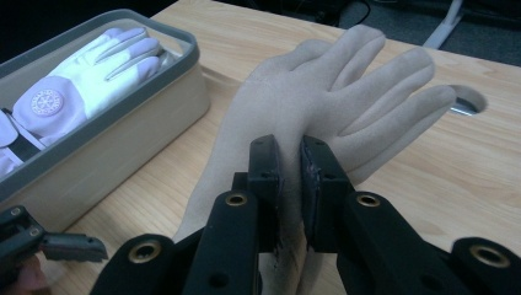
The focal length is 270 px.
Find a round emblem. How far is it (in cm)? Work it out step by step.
Pixel: (48, 100)
Edges: (31, 103), (62, 103)
Size in the image = 62 − 31 = 31 px
Real size ≈ 3.0 cm
Distance = focal length × real size ÷ size in the image = 270 × 3.0 ÷ 31 = 26.1 cm
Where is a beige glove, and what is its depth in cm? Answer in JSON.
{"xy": [305, 95], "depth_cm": 11.5}
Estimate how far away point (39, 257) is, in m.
0.25
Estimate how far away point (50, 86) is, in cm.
27.6
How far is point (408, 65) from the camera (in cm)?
16.1
